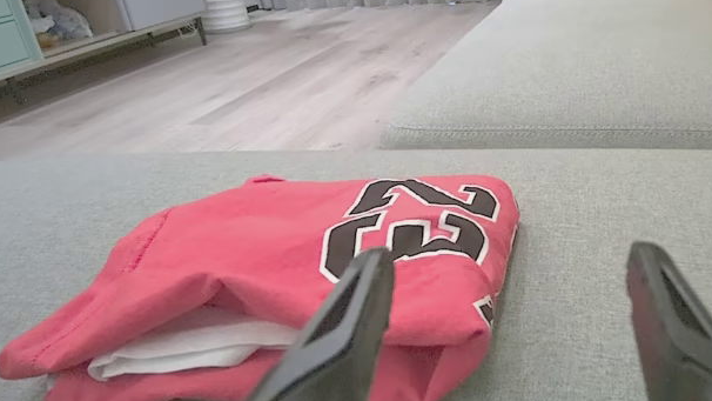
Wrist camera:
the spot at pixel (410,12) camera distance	3.51 meters
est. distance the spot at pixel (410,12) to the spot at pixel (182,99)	1.70 meters
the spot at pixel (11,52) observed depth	2.32 meters
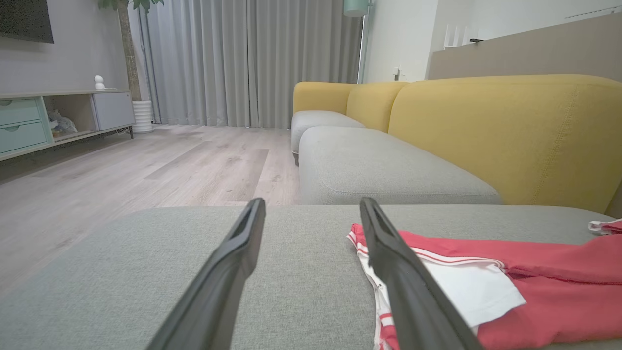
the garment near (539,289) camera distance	0.23 meters
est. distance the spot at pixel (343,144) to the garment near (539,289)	0.81 meters
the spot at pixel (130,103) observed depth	2.44 meters
